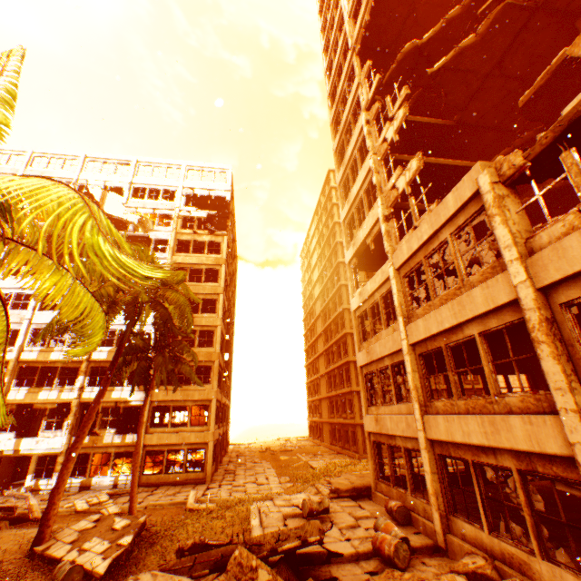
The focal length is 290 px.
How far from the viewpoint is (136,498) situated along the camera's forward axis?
12.4m

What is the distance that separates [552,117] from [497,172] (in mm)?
9611

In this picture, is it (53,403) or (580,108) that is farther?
(53,403)

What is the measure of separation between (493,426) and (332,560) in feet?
18.7

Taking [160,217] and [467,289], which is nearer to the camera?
[467,289]

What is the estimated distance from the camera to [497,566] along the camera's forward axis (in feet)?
21.5

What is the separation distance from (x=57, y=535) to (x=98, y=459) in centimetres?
1696

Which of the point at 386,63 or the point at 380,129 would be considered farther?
the point at 386,63

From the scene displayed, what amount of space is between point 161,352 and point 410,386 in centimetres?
1111

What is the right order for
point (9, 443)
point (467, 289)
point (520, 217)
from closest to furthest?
point (520, 217)
point (467, 289)
point (9, 443)

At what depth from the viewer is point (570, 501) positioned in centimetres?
1062

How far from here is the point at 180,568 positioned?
6.37m

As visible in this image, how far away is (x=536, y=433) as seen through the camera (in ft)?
18.9

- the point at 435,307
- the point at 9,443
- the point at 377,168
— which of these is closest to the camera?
the point at 435,307

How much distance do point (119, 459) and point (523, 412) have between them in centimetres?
3018

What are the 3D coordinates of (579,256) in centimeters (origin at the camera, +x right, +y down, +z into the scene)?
(507, -60, 509)

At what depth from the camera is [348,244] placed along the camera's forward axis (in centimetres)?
1764

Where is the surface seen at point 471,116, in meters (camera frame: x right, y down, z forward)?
(9.73, -9.34, 15.61)

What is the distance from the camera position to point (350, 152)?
680 inches

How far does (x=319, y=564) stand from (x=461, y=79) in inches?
785

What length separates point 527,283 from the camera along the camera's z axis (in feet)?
19.5

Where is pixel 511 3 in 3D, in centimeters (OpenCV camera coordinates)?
(861, -1120, 1132)

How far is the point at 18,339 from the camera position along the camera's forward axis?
2252 cm
